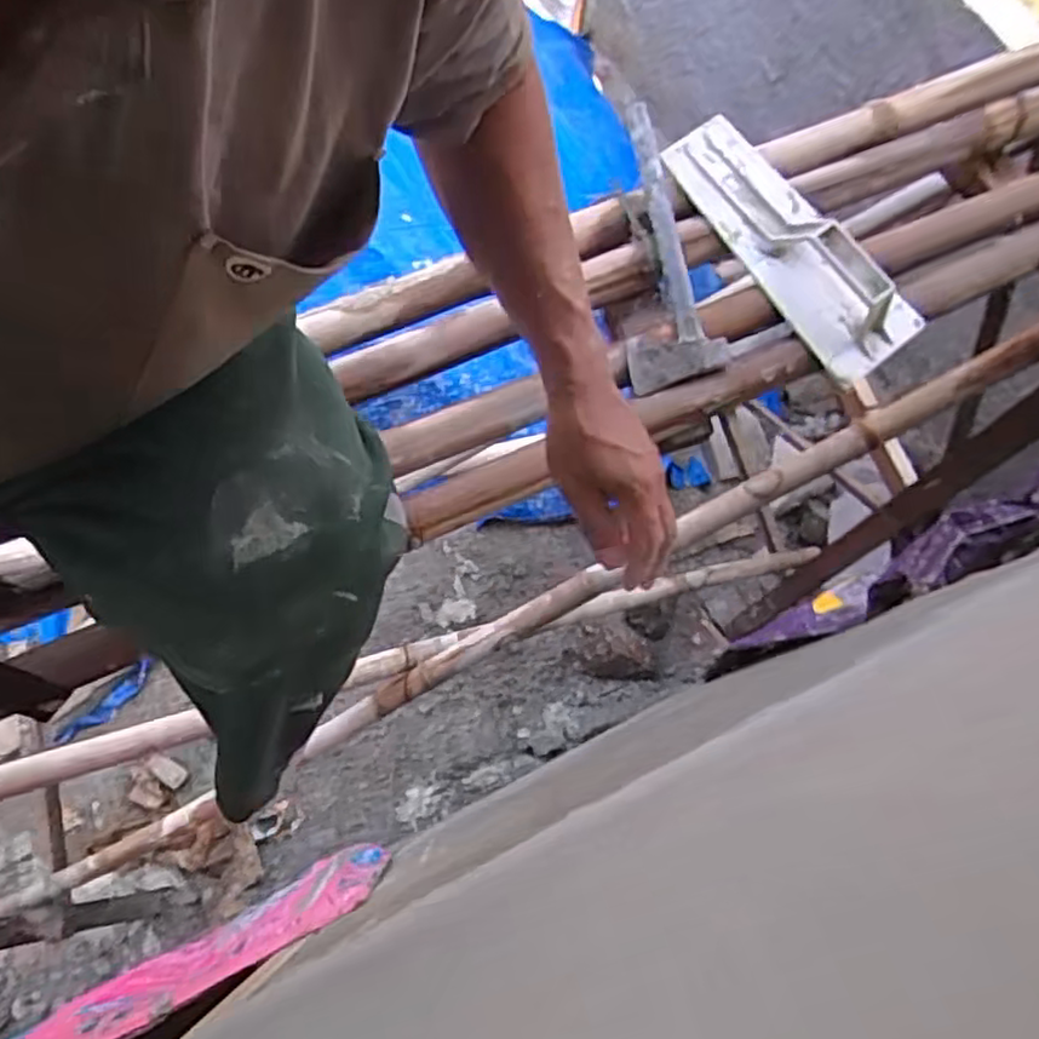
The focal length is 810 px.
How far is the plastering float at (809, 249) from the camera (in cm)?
79.3
